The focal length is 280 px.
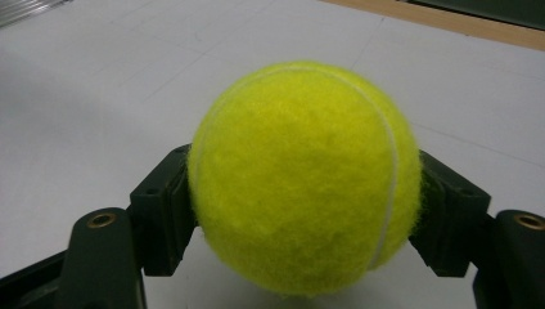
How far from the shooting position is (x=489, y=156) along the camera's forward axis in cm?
17.5

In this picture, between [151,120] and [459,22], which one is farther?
[459,22]

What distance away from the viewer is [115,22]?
0.910ft

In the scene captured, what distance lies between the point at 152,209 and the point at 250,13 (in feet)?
0.911

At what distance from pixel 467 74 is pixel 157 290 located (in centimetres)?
26.9

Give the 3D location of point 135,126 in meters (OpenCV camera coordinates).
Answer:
(-0.092, -0.018, 0.188)

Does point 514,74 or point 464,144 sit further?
point 514,74

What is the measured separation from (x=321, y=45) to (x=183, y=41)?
127 millimetres

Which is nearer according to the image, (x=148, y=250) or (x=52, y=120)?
(x=148, y=250)

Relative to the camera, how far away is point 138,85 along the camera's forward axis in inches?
8.47

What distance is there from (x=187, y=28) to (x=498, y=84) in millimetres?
276

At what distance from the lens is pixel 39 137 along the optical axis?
0.593ft

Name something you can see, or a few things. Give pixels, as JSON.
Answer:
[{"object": "yellow tennis ball", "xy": [302, 174]}]

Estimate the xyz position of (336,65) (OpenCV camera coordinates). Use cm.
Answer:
(5.4, -7.5, 23.5)

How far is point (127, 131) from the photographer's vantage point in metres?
0.184

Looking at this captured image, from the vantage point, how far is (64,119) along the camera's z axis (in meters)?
0.192

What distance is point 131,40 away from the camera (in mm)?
256

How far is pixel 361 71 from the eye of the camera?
0.229 metres
